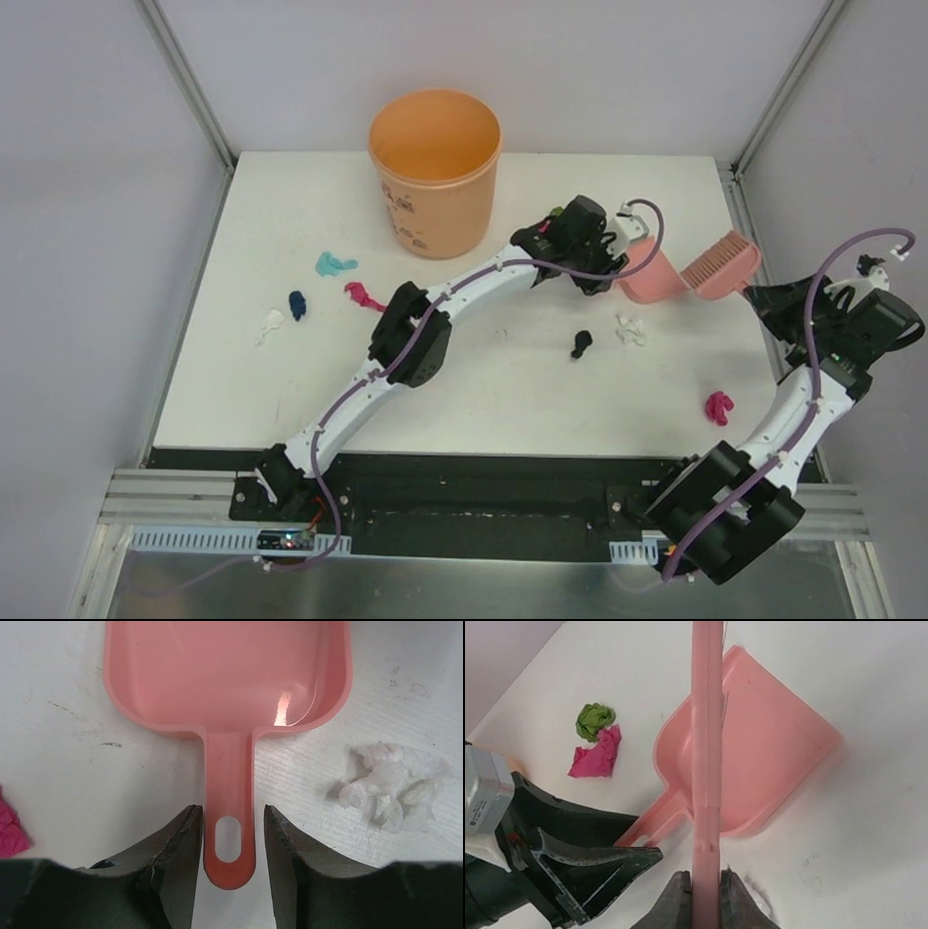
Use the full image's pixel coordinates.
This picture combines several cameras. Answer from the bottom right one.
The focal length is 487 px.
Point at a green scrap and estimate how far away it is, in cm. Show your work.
Position in the image: (593, 720)
Opposite edges: (580, 736), (605, 706)
Size in pixels = √((605 - 580)² + (736 - 706)²) = 39 px
Actual size ≈ 4.4 cm
Distance from the camera = focal length · actual size / size in pixels = 487 · 4.4 / 39 = 54.9 cm
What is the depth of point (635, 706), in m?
0.512
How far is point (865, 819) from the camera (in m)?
0.327
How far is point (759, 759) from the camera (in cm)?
39.3
